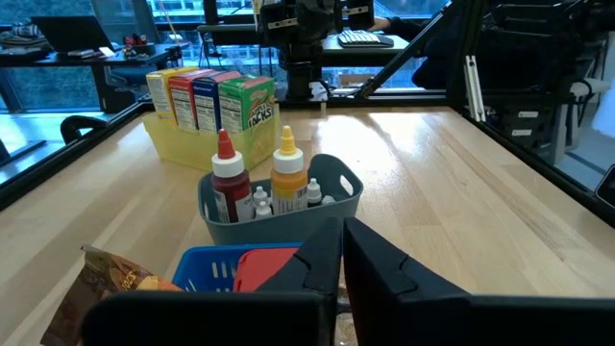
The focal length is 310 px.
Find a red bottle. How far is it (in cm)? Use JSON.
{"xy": [228, 183], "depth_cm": 27.8}
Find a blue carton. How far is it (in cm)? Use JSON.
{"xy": [205, 96], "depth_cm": 42.8}
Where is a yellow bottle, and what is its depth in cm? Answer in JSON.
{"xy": [286, 175], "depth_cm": 28.5}
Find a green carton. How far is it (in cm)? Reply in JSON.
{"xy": [252, 106], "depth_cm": 42.1}
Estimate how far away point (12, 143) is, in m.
2.682
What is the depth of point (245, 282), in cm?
17.3
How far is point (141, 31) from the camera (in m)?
2.748
